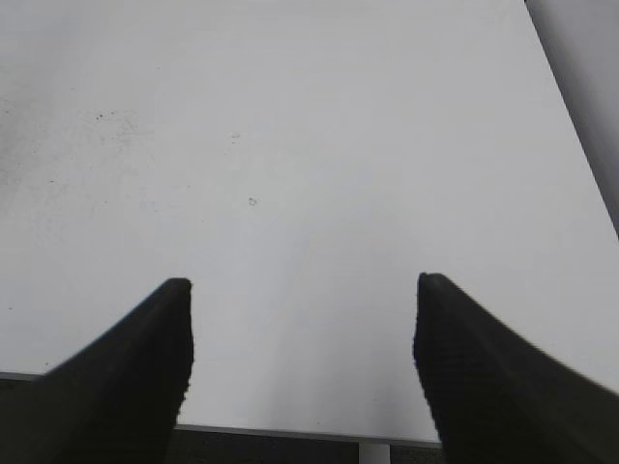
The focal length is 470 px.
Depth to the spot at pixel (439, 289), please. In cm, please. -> 10.7 centimeters
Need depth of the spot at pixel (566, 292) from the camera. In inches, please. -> 15.1 inches
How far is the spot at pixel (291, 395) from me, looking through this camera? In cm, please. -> 32.7 centimeters
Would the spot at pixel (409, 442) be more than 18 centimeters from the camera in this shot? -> Yes
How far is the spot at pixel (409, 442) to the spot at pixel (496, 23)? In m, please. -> 0.516 meters
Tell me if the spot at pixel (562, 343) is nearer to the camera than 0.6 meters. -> Yes
